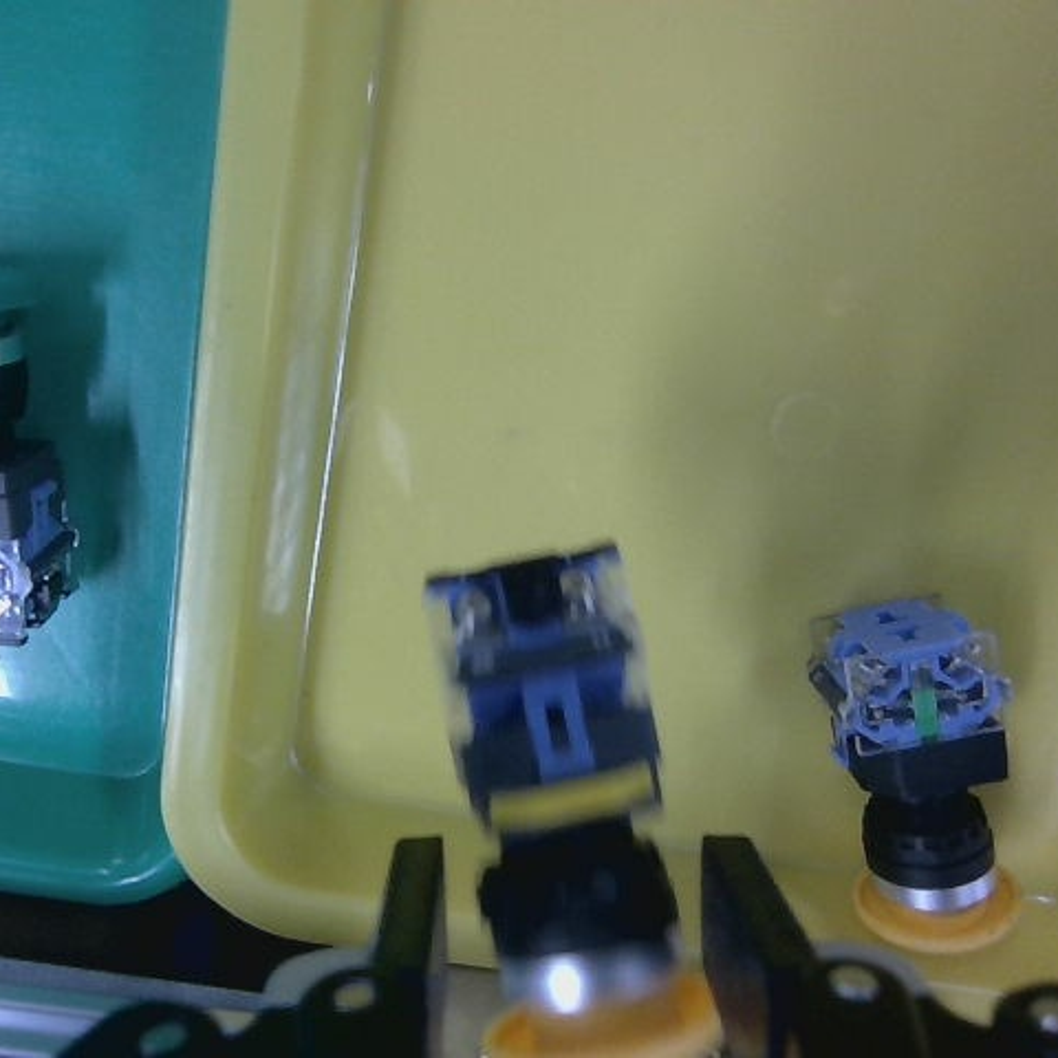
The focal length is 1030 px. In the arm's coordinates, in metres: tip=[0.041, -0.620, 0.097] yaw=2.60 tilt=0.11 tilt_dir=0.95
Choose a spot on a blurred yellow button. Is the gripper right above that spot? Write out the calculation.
Blurred yellow button: pixel (545, 717)
Going straight down, the gripper lands at: (571, 898)
Gap right in the picture ≈ -0.003 m
Gap up in the picture ≈ 0.028 m
Picture right, in the arm's axes = (cos(yaw), sin(yaw)) = (cos(2.60), sin(2.60)) = (-0.857, 0.516)
Picture up, in the arm's axes = (-sin(yaw), cos(yaw)) = (-0.516, -0.857)
Move = gap right * picture right + gap up * picture up = -0.003 * (-0.857, 0.516) + 0.028 * (-0.516, -0.857) = (-0.012, -0.026) m
Target = tip + move = (0.041, -0.620) + (-0.012, -0.026) = (0.029, -0.646) m
Length of the move = sqrt((-0.012)^2 + (-0.026)^2) = 0.029 m
Lined up (within 0.02 m)? 0.029 >= 0.02, so no
